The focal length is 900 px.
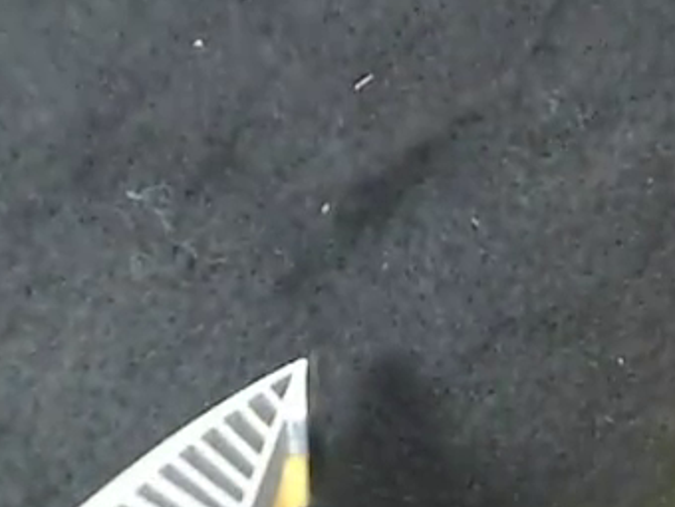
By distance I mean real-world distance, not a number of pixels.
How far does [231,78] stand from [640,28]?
59 millimetres

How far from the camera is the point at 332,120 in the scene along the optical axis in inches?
5.12

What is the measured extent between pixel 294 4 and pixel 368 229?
0.112 feet

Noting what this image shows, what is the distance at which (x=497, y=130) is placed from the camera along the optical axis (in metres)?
0.128

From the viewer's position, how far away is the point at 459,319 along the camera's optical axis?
0.128 meters

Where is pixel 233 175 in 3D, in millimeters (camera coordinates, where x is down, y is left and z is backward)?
(-11, 15, -131)

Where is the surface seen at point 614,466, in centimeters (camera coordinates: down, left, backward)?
(3.0, -3.9, -12.5)

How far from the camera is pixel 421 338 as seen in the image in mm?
128

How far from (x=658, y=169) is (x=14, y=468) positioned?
0.102 m

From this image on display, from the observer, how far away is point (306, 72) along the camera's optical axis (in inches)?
5.13

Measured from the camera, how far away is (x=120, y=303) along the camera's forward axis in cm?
13.2

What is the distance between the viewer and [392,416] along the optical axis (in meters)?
0.128

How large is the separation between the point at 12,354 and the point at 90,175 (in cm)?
2.9

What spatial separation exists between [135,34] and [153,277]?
35 millimetres

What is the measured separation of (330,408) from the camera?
0.129 m

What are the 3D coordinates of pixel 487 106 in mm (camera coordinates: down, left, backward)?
(-21, -21, -128)

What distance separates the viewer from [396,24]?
0.129 meters
